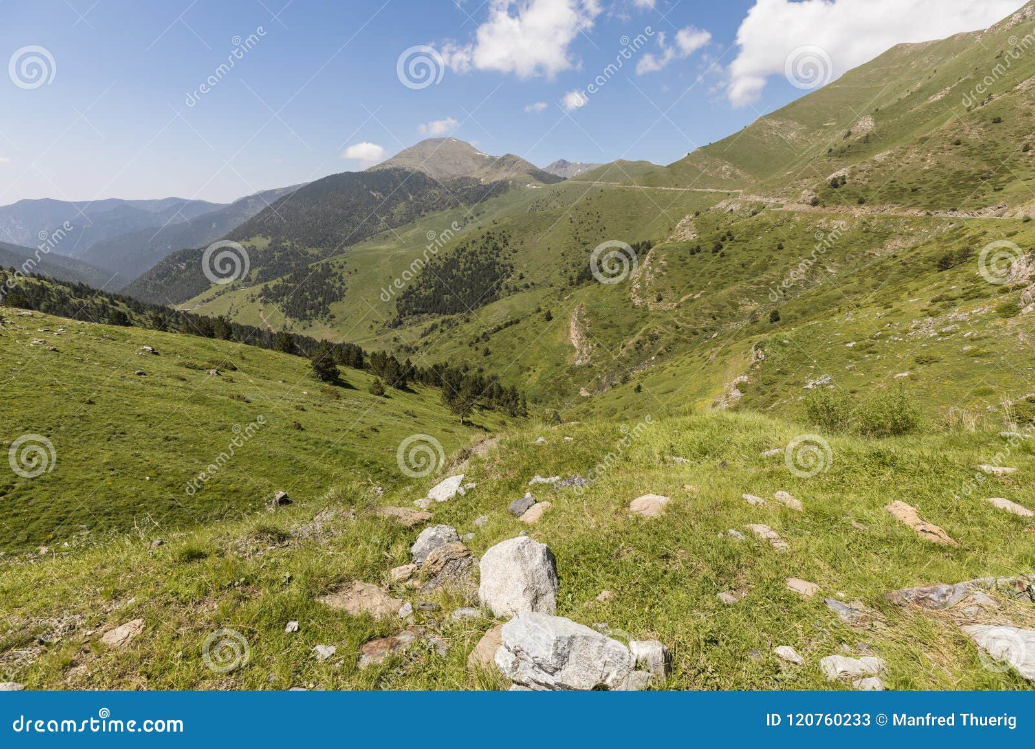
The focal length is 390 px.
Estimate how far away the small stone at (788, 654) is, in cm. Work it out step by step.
Endpoints: (774, 648), (803, 662)
Physical size: about 38.6 cm
Size in pixels = sqrt((803 - 774)^2 + (662 - 648)^2) = 32 px
Depth = focal length * physical size / size in pixels = 390 * 38.6 / 32 = 470.4 cm
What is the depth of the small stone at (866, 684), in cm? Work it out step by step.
Endpoints: (852, 683), (883, 683)
Physical size: about 33.0 cm
Size in pixels = 883 - 852 = 31 px
Depth = focal length * physical size / size in pixels = 390 * 33.0 / 31 = 415.2 cm
